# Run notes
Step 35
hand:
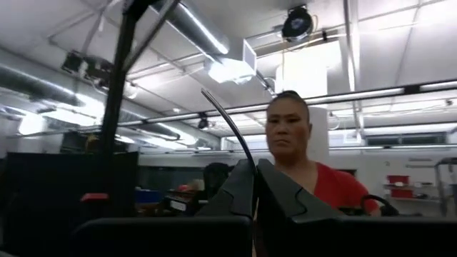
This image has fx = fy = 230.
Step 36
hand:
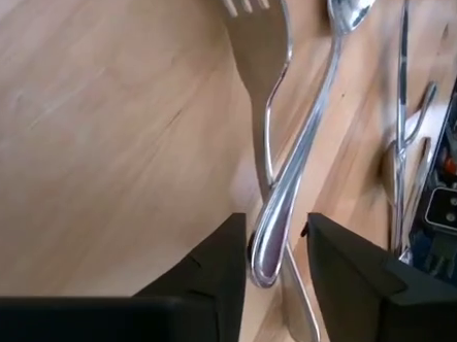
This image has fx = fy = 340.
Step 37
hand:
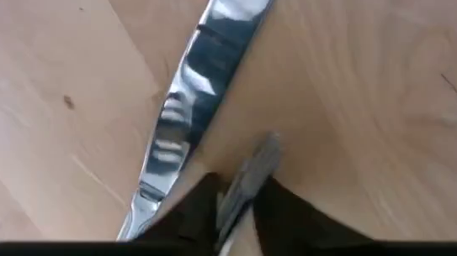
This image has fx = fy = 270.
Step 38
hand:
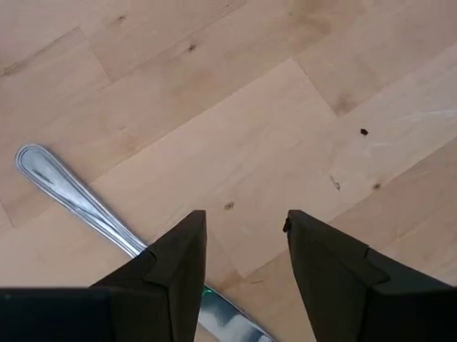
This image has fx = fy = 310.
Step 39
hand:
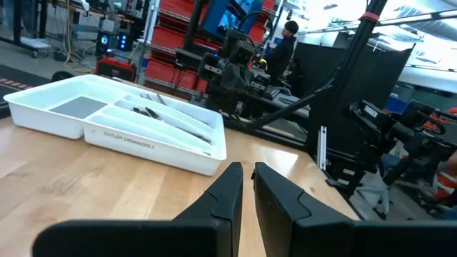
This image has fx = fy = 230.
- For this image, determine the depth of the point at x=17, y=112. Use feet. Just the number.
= 1.2
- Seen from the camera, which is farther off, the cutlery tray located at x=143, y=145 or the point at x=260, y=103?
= point at x=260, y=103
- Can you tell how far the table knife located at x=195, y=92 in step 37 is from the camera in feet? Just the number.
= 0.3
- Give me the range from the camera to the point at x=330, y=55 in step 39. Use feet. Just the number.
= 11.7
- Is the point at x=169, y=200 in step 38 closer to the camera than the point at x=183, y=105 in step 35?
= yes
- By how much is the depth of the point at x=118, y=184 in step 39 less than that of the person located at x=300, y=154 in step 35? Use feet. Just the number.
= 1.0
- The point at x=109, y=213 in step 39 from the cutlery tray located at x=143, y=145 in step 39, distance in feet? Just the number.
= 0.5
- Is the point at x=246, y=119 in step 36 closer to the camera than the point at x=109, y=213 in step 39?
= yes
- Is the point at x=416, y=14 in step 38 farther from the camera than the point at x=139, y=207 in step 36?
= yes
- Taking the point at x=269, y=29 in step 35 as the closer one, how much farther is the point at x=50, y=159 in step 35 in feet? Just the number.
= 1.6
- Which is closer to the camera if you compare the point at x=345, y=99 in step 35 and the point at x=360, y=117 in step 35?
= point at x=345, y=99 in step 35
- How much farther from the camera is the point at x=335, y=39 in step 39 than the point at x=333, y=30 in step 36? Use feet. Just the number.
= 15.3
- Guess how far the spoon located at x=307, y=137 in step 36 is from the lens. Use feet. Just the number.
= 0.5
